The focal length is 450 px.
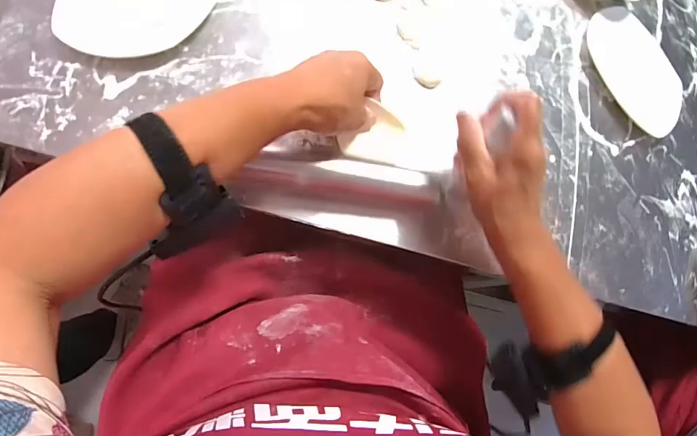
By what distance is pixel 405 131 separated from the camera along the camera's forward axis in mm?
405

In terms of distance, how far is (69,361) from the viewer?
1122 millimetres

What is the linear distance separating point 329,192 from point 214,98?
13.4 cm

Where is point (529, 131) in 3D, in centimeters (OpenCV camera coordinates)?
(13.2, -6.1, 29.9)

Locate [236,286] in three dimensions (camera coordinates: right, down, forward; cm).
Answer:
(-10.7, 6.6, 41.3)

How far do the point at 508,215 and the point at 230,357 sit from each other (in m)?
0.248

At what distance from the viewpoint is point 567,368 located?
31.3cm

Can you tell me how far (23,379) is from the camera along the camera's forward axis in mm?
145

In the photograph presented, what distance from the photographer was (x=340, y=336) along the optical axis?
0.369 meters

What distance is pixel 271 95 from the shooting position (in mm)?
270

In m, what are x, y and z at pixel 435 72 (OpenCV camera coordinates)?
(0.092, -0.148, 0.432)

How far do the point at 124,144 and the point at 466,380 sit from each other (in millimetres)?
378

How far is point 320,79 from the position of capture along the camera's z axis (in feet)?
0.971

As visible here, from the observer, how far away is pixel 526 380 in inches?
13.58

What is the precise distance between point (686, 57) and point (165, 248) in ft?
2.637

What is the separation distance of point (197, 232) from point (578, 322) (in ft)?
0.995

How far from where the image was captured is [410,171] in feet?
1.309
